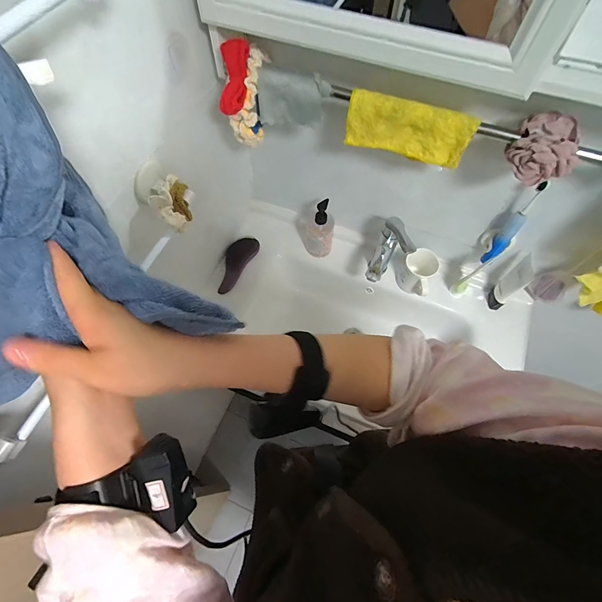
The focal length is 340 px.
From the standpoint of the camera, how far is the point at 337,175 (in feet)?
2.798

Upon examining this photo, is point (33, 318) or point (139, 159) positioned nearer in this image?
point (33, 318)

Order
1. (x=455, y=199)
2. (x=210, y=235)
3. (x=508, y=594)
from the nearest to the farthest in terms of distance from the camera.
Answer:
(x=508, y=594), (x=455, y=199), (x=210, y=235)

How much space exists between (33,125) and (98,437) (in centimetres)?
25.0

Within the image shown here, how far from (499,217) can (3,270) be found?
0.847m

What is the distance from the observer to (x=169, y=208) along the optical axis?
552 mm

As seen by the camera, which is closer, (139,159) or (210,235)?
(139,159)

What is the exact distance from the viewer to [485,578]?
16.0 centimetres

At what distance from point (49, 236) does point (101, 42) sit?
28.8 centimetres

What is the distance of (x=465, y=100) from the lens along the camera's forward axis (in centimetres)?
58.9

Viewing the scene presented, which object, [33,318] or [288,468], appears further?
[288,468]

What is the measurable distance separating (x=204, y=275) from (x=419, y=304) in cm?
55.9

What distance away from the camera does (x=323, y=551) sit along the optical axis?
0.843 feet

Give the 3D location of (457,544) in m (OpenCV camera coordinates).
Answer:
(0.083, 0.129, 0.183)

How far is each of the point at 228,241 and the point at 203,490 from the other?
37.49 inches

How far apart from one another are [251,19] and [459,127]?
1.146 ft

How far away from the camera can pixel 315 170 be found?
34.40 inches

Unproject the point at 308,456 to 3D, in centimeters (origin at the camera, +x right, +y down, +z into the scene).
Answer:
(1.1, 21.6, 47.6)

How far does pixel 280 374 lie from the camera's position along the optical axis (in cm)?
30.2

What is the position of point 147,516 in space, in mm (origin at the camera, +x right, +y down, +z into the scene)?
(-116, 163, 260)

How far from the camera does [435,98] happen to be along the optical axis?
640mm

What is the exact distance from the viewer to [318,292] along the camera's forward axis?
1014mm

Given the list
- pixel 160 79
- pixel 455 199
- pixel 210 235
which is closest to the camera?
pixel 160 79
